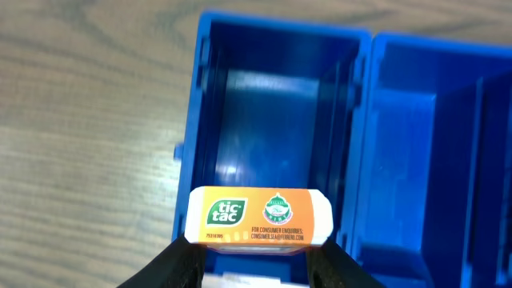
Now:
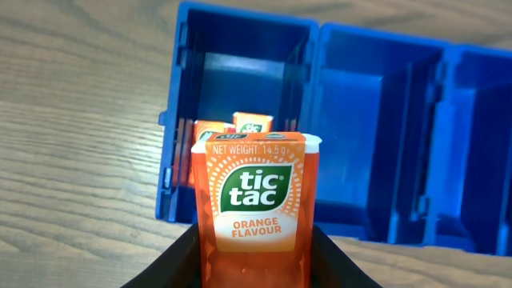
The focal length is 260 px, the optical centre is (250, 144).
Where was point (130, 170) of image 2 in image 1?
[142, 205]
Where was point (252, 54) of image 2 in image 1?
[282, 72]
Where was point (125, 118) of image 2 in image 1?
[137, 146]
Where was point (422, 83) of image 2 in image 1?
[506, 105]
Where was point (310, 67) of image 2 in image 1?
[360, 88]
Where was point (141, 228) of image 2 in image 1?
hidden
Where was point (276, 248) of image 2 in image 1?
out of view
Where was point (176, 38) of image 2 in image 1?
[196, 55]
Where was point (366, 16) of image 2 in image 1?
[414, 25]
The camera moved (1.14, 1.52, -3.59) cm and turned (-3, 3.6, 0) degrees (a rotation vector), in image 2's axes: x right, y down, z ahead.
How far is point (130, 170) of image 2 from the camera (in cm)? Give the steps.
In image 1: (142, 205)
Lens distortion: small
Without the rotation = (142, 205) rotated by (3, -3.6, 0) degrees = (124, 192)
Disparity in y = 192 − 170 = 22 px
Pixels from centre = 192 − 144 = 48 px
Depth = (focal length × move down − pixels from centre × move ahead) / disparity = (260 × 1.52 − 48 × (-3.59)) / 22 = (395.2 − (-172.32)) / 22 = 567.52 / 22 = 25.8 cm
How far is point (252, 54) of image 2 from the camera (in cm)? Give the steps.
In image 1: (282, 72)
Lens distortion: small
Without the rotation = (282, 72) rotated by (3, -3.6, 0) degrees = (266, 58)
Disparity in x = 266 − 252 = 14 px
Pixels from centre = 266 − 250 = 16 px
Depth = (focal length × move right − pixels from centre × move ahead) / disparity = (260 × 1.14 − 16 × (-3.59)) / 14 = (296.4 − (-57.44)) / 14 = 353.84 / 14 = 25.3 cm
